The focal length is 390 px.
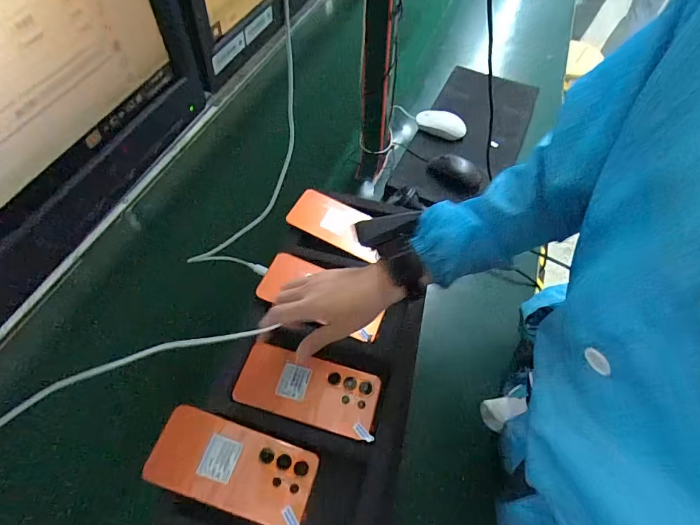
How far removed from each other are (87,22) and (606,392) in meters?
0.36

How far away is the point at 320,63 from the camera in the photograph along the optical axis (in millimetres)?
652

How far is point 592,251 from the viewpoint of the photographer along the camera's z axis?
322 millimetres

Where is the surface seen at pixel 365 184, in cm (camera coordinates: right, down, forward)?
(3.2, -16.0, 80.6)

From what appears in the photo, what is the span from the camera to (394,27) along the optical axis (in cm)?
63.5

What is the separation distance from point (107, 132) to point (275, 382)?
1.415 ft

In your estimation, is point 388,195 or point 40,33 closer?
point 40,33

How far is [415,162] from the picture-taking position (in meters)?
0.82

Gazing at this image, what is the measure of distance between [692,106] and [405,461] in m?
0.48

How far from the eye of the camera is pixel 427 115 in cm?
84.7

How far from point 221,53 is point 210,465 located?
1.279ft

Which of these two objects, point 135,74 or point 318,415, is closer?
point 135,74

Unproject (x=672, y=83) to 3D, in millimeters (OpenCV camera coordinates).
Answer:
(201, -112, 243)

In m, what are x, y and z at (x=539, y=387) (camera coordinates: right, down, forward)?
(0.170, 0.113, 0.352)

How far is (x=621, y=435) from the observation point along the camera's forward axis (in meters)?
0.25

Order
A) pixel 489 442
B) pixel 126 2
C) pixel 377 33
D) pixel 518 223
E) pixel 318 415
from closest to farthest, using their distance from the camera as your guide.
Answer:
pixel 126 2 < pixel 518 223 < pixel 318 415 < pixel 489 442 < pixel 377 33

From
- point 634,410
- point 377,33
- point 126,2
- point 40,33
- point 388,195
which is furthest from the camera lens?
point 388,195

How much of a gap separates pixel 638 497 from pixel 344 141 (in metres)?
0.75

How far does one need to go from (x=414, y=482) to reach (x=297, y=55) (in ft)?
2.13

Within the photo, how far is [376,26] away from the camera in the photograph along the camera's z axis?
620mm

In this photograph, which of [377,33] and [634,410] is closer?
[634,410]

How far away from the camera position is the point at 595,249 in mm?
318

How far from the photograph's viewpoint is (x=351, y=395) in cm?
47.2
